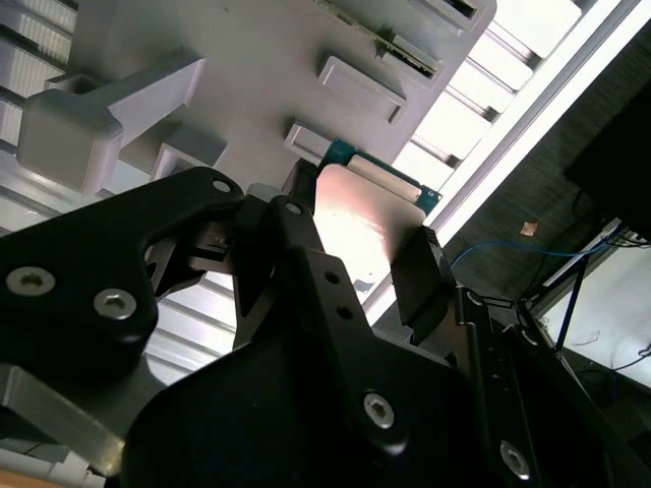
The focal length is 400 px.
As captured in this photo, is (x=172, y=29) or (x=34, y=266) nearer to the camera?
(x=34, y=266)

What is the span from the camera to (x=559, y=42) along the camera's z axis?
249 millimetres

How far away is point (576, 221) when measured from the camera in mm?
1260

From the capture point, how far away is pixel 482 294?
1.441 m

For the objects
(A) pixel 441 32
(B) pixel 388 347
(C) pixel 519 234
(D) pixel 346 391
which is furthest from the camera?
(C) pixel 519 234

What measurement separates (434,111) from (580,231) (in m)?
1.213

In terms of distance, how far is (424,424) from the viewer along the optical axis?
72 mm

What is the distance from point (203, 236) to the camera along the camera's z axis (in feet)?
0.344

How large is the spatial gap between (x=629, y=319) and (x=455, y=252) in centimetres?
59.7

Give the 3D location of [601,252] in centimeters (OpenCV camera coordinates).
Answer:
(81.9, 3.2, 117.7)

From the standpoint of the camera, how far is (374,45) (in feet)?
0.804

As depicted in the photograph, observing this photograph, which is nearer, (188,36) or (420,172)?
(188,36)

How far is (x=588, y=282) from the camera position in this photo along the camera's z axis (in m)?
1.206

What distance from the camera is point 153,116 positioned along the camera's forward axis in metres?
0.208

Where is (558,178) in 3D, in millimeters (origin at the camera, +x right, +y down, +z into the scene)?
(702, -190, 1195)

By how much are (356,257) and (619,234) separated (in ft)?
3.646

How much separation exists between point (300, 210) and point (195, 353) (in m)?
0.336

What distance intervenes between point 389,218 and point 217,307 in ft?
0.858

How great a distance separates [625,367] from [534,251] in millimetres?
558

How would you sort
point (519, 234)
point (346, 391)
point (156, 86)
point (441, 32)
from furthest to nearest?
1. point (519, 234)
2. point (441, 32)
3. point (156, 86)
4. point (346, 391)

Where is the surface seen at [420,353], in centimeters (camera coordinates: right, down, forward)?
(2.2, 2.5, 9.1)

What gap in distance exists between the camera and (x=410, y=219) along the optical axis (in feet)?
0.490

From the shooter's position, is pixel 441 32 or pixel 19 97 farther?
pixel 19 97
